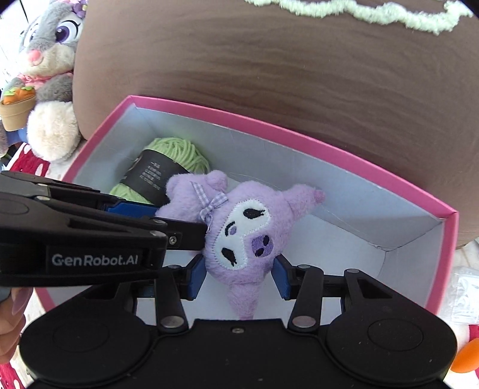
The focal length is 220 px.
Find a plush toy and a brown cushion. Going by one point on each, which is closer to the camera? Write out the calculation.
Plush toy: at (250, 222), depth ~ 13.4 cm
Brown cushion: at (393, 95), depth ~ 8.9 cm
Comparison: 8.9 < 13.4
Closer: brown cushion
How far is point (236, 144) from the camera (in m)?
0.17
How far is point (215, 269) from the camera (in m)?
0.14
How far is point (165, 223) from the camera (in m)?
0.11
